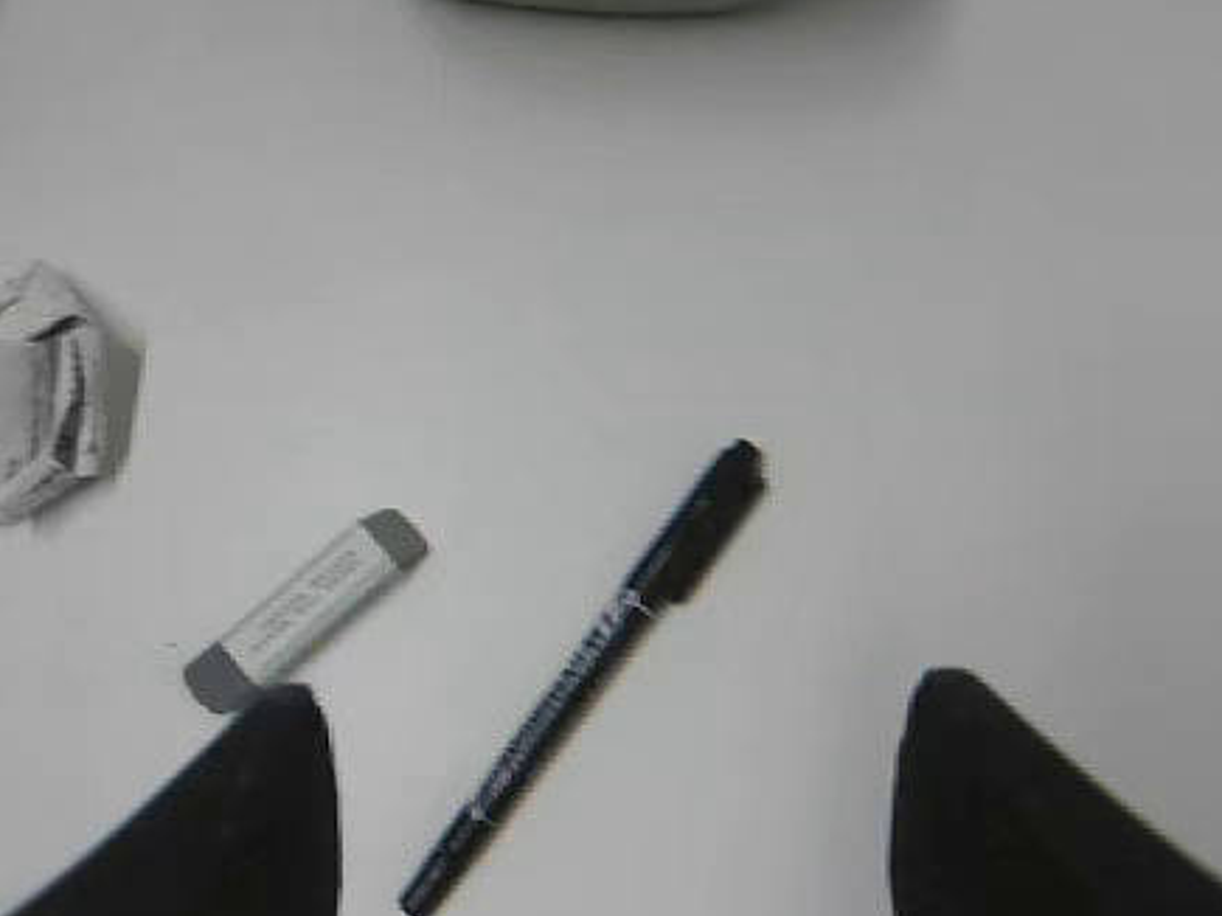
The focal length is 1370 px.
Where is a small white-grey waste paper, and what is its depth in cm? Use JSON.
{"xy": [23, 411], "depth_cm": 34.1}
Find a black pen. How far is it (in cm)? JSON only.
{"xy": [723, 495], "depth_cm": 33.5}
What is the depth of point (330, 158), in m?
0.372
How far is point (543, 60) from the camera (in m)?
0.376
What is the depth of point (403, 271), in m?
0.363
